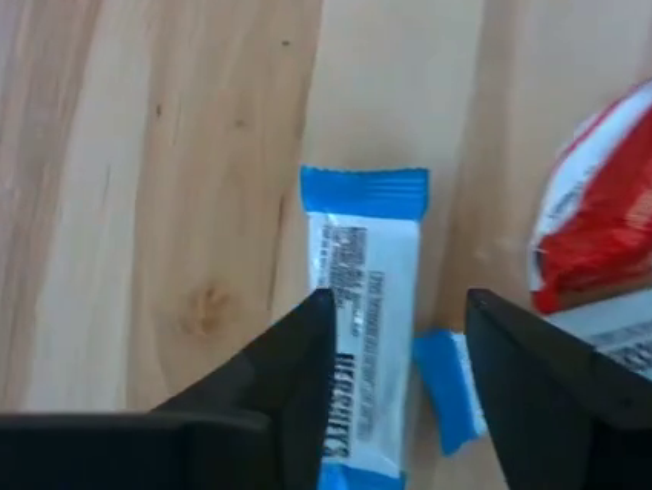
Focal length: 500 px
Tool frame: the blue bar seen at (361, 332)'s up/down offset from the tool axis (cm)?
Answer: down 1.6 cm
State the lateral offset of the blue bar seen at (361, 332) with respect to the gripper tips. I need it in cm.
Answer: left 0.9 cm
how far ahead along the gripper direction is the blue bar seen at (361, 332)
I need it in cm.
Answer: about 1.6 cm
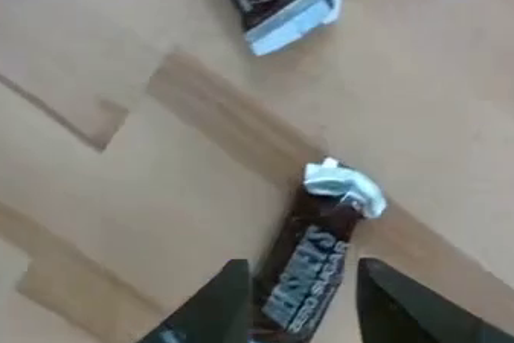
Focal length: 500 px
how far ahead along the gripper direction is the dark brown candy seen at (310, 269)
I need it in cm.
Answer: about 4.2 cm
